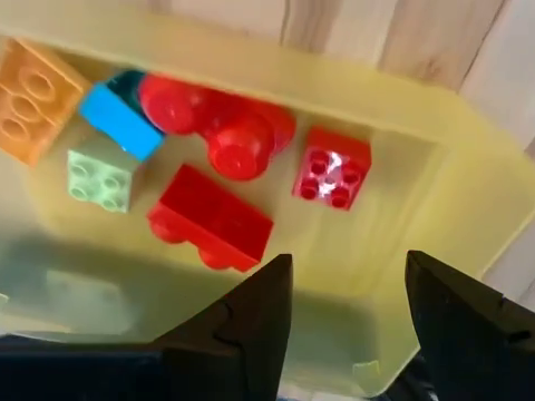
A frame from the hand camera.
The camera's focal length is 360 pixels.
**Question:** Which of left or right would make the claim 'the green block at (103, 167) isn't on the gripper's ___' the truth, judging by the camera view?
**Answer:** Right

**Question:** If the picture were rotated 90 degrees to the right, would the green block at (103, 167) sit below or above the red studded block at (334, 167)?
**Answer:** Above

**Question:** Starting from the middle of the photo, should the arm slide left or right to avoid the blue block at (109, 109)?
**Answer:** Right

